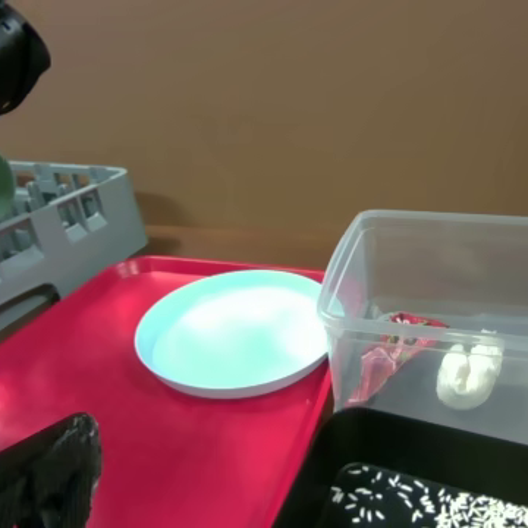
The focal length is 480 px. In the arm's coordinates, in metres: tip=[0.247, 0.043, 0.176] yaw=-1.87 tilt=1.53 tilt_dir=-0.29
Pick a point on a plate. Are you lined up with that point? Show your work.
Plate: pixel (231, 338)
Spot straight below the gripper: below the image
Gap right in the image: about -0.096 m
Gap up in the image: about 0.288 m
Image right, in the arm's axes = (cos(yaw), sin(yaw)) = (cos(-1.87), sin(-1.87)) = (-0.295, -0.956)
Image up, in the arm's axes = (-sin(yaw), cos(yaw)) = (0.956, -0.295)
Move = gap right * image right + gap up * image up = -0.096 * (-0.295, -0.956) + 0.288 * (0.956, -0.295) = (0.304, 0.007) m
Target = tip + move = (0.247, 0.043) + (0.304, 0.007) = (0.551, 0.050) m
Distance to move = sqrt(0.304^2 + 0.007^2) = 0.304 m
Lined up (within 0.02 m)? 0.304 >= 0.02, so no
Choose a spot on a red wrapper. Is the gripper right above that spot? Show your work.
Red wrapper: pixel (386, 354)
Spot straight below the gripper: below the image
Gap right in the image: about 0.031 m
Gap up in the image: about 0.160 m
Image right, in the arm's axes = (cos(yaw), sin(yaw)) = (cos(-1.87), sin(-1.87)) = (-0.295, -0.956)
Image up, in the arm's axes = (-sin(yaw), cos(yaw)) = (0.956, -0.295)
Move = gap right * image right + gap up * image up = 0.031 * (-0.295, -0.956) + 0.160 * (0.956, -0.295) = (0.144, -0.077) m
Target = tip + move = (0.247, 0.043) + (0.144, -0.077) = (0.391, -0.034) m
Distance to move = sqrt(0.144^2 + (-0.077)^2) = 0.163 m
Lined up (within 0.02 m)? 0.163 >= 0.02, so no
